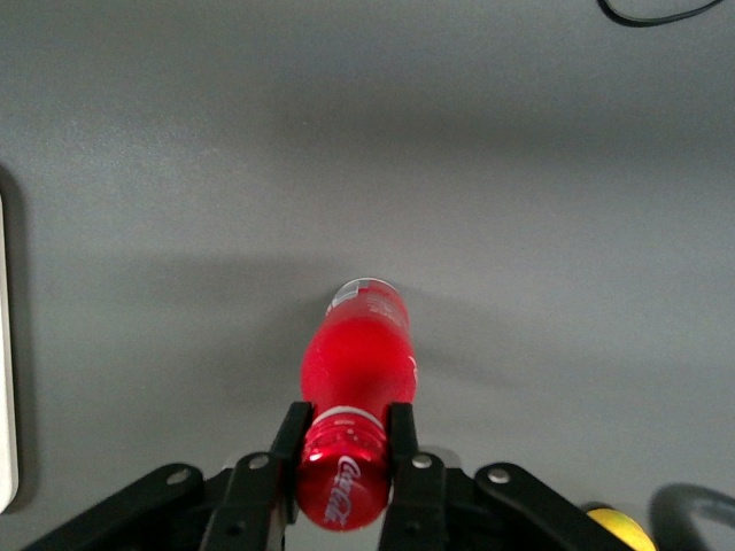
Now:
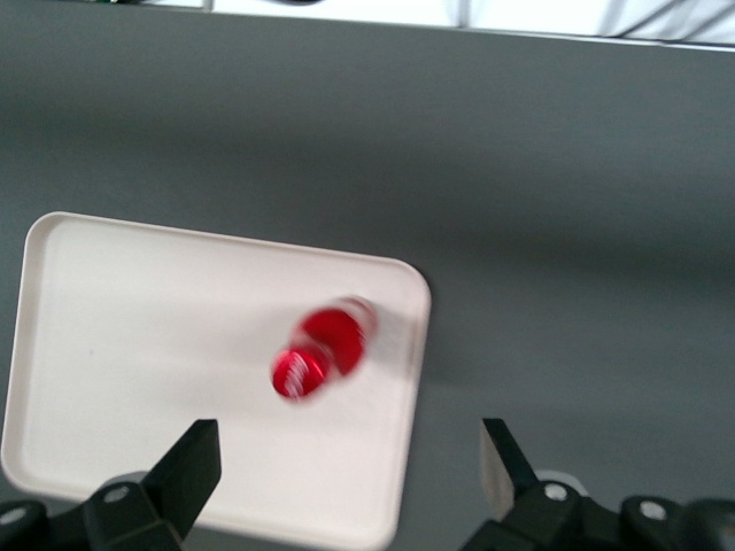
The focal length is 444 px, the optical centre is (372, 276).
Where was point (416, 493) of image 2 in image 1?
[43, 463]
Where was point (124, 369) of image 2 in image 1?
out of view
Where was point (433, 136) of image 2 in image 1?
out of view
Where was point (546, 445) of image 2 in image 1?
[198, 393]
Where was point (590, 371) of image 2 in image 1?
[243, 292]
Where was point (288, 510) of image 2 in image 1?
out of view
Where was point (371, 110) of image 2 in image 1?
out of view
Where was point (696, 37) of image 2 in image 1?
out of view
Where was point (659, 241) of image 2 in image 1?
[319, 103]
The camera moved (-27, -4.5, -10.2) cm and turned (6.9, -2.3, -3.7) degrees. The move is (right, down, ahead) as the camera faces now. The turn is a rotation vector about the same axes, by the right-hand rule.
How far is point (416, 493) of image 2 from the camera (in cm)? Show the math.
Match in image 1: (43, 463)
Lens distortion: small
Corrected for the turn = (43, 463) rotated by (-6.9, 2.3, 3.7) degrees = (39, 500)
Shift in x = 39 − 416 = -377 px
Pixels from centre = 39 − 372 = -333 px
Depth = (focal length × move right − pixels from centre × move ahead) ÷ shift = (444 × (-27) − (-333) × (-10.2)) ÷ (-377) = (-11988 − 3396.6) ÷ (-377) = -15384.6 ÷ (-377) = 40.8 cm
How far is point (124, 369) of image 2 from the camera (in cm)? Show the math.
Match in image 1: out of view, so can't triangulate
Depth by eye ≈ 42.0 cm
